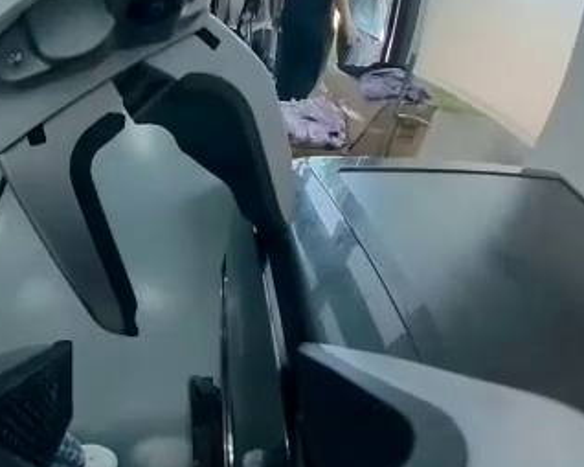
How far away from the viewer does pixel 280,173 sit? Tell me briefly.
Close to 14.3 cm.
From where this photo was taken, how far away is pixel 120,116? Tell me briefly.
Depth: 9.5 cm.
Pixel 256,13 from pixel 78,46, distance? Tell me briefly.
Looks like 329.6 cm.
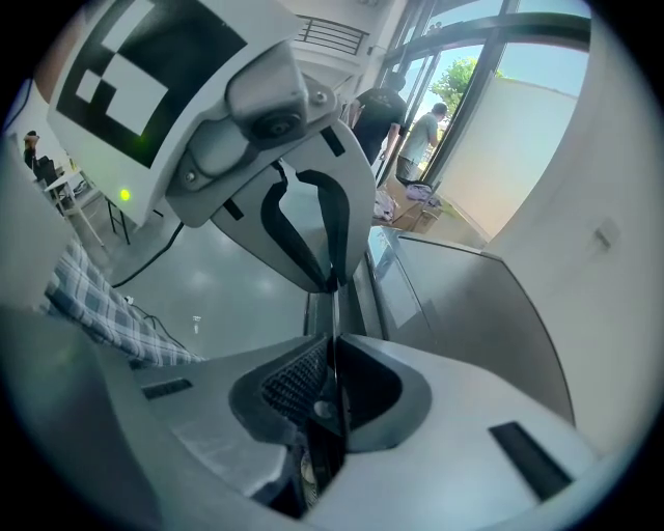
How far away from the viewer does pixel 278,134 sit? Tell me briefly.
Close to 7.2 cm.
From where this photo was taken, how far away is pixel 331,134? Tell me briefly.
Depth: 8.9 cm.
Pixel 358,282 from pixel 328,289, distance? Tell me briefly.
Looks like 3.7 cm.
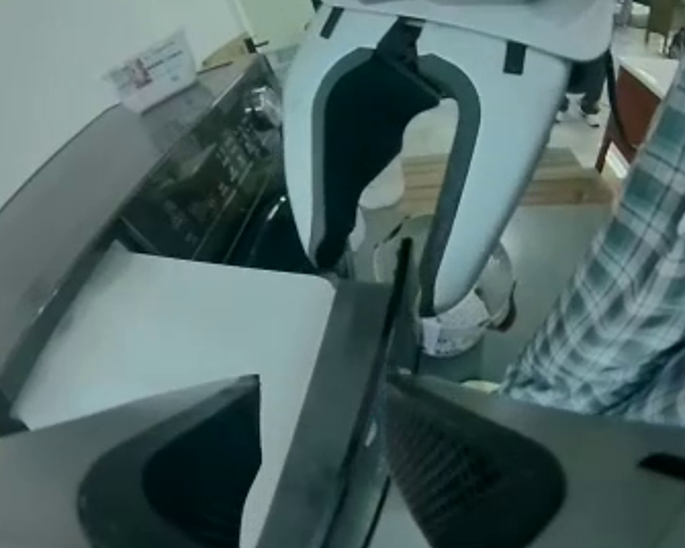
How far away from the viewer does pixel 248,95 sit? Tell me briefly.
Close to 39.2 cm.
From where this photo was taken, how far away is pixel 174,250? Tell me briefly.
Depth: 29.5 cm.
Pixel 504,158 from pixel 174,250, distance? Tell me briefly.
Looks like 30.4 cm.
